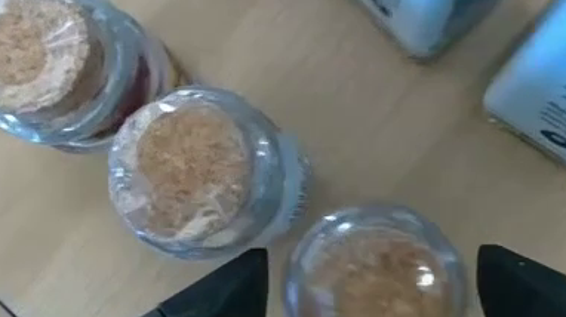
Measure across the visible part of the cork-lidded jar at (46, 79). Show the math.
Actual size ≈ 3.8 cm
Edges: (5, 129), (111, 3)
Apparent size = √((111 − 5)² + (129 − 3)²) = 165 px
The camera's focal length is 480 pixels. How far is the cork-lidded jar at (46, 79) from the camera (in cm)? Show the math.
Distance = focal length × actual size ÷ apparent size = 480 × 3.8 ÷ 165 = 11.1 cm
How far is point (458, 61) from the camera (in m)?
0.154
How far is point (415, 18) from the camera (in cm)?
13.1
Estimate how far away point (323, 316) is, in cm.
9.7
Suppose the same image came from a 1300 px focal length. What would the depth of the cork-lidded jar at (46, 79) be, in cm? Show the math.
Distance = focal length × actual size ÷ apparent size = 1300 × 3.8 ÷ 165 = 29.9 cm
